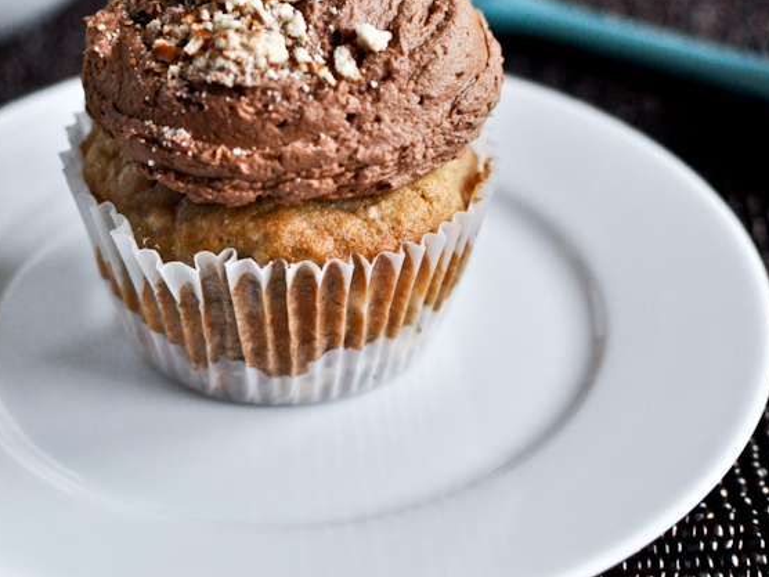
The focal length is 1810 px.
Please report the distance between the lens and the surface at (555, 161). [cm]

about 34.0cm

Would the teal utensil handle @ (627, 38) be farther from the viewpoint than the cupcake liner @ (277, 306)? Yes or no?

yes

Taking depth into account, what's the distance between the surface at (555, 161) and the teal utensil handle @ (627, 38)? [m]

about 0.059m

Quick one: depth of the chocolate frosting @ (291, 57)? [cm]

about 28.6cm

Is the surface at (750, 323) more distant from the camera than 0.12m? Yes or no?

yes

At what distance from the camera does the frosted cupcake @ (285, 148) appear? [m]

about 0.283m

